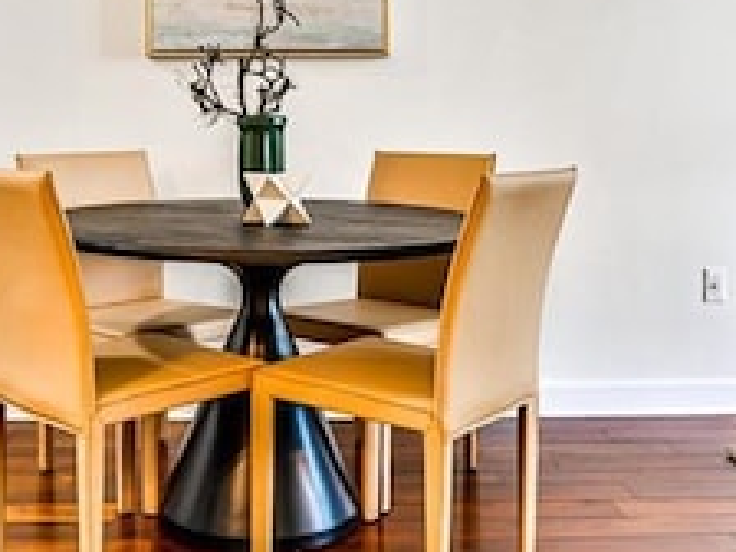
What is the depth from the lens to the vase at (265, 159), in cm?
281.4
